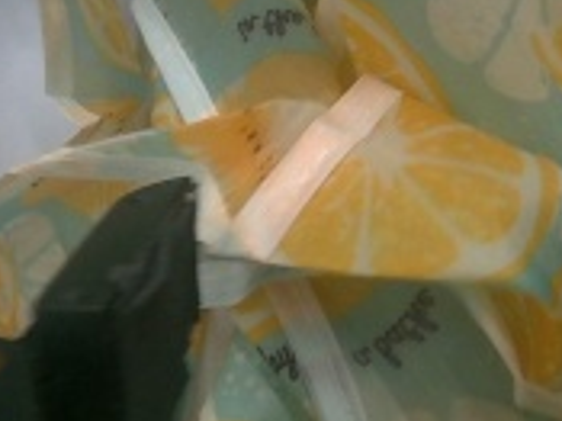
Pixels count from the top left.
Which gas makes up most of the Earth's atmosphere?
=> Nitrogen
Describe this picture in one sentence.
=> A close-up of crumpled green material printed with yellow citrus slices and dark lettering, with pale strips on it and a dark gripper part at the lower left.
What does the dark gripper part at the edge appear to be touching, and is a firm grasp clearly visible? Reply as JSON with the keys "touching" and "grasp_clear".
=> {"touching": "citrus-patterned material", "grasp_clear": false}
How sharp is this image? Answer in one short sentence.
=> It is soft and somewhat blurry, with little fine detail.
How far does the camera sit from the point located at x=489, y=46 in cm?
=> Around 9.6 centimetres.
i need the depth for the pale binding tape located at x=303, y=181
Report lengths in cm.
=> Roughly 9.4 centimetres from the viewpoint.
Estimate how far the point located at x=489, y=46 lies from pixel x=547, y=210 in the physical scene. Report lengths in cm.
=> Estimated: 2.5 centimetres.
